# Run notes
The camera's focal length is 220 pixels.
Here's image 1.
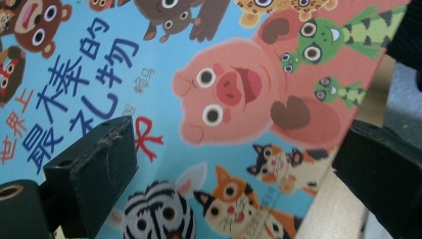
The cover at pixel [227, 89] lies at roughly 4 inches from the camera.
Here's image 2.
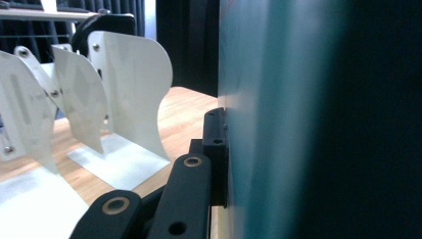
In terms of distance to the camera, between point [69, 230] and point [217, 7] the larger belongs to point [217, 7].
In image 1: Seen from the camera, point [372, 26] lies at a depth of 3 inches.
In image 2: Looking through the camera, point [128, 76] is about 13 inches away.
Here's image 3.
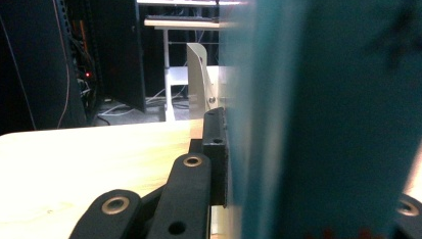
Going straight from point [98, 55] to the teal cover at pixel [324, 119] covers 80 inches.
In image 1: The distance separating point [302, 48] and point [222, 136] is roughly 2 inches.
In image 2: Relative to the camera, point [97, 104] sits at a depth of 11 inches.
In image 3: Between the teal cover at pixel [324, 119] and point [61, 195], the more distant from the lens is point [61, 195].
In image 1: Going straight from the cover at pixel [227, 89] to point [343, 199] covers 6 inches.
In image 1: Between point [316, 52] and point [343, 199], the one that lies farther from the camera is point [343, 199].
